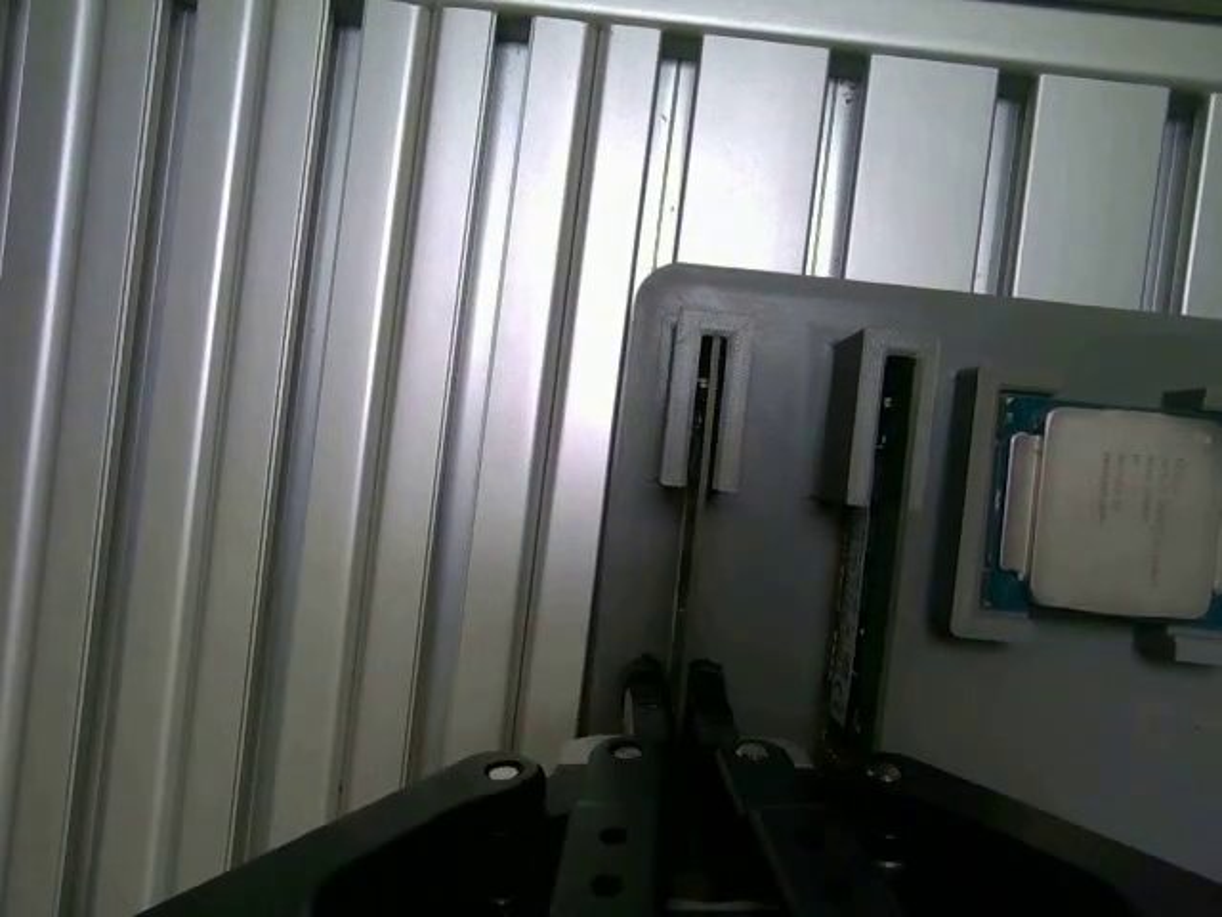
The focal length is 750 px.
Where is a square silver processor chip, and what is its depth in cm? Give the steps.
Pixel: (1131, 478)
Endpoints: (1120, 613), (1137, 412)
Size in the image = √((1137 - 1120)² + (613 - 412)²) = 202 px
Real size ≈ 4.2 cm
Distance = focal length · real size / size in the image = 750 · 4.2 / 202 = 15.6 cm
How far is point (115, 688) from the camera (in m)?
0.183
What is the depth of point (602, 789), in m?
0.096
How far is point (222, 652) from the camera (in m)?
0.181
